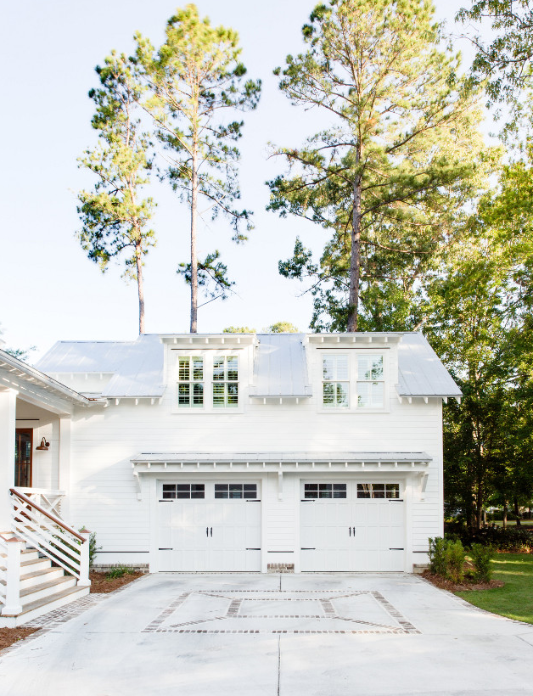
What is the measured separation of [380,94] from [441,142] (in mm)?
4684

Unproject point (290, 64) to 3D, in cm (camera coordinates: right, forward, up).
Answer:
(80, 2081, 931)

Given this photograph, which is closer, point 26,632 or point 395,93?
point 26,632

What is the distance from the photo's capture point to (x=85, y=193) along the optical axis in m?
22.5

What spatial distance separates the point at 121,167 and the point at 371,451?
13862 millimetres

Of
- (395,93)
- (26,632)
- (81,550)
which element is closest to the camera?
(26,632)

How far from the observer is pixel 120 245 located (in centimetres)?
2346

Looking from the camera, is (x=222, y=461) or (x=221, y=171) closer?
(x=222, y=461)

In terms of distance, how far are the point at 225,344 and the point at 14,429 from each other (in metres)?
5.89

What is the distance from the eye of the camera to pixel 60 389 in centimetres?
1240

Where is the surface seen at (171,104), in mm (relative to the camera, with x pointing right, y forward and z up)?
(-3223, 21583, 8284)

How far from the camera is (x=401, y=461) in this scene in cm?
1403

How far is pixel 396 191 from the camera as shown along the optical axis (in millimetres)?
21562

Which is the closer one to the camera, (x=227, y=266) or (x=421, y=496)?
(x=421, y=496)

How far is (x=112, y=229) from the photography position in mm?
23314

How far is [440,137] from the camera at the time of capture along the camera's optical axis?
848 inches

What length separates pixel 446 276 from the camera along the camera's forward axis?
2510 centimetres

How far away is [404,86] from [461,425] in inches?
446

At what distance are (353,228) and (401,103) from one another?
167 inches

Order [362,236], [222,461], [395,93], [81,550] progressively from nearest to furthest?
[81,550] < [222,461] < [395,93] < [362,236]

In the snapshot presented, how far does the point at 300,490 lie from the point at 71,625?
6.64 metres

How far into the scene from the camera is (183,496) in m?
14.9

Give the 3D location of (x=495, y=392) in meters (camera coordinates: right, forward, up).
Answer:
(7.37, 20.45, -1.44)
